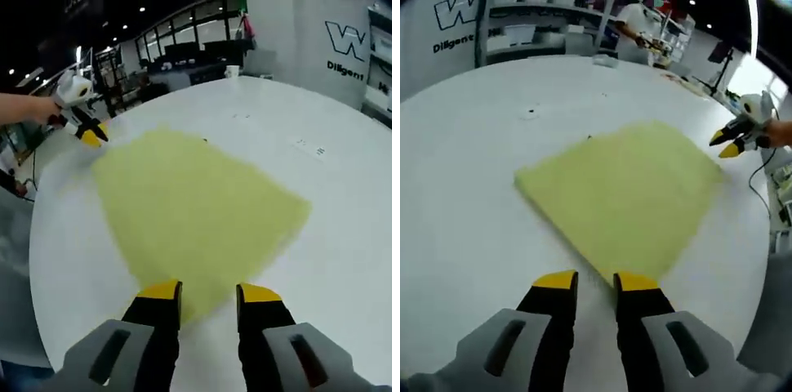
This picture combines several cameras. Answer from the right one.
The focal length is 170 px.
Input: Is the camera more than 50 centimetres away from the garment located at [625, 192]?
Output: No.
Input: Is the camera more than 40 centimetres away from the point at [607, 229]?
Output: No.
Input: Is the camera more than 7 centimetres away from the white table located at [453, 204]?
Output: Yes.
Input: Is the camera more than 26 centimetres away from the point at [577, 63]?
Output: Yes.
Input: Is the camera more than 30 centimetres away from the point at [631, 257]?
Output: No.
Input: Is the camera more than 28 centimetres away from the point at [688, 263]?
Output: No.
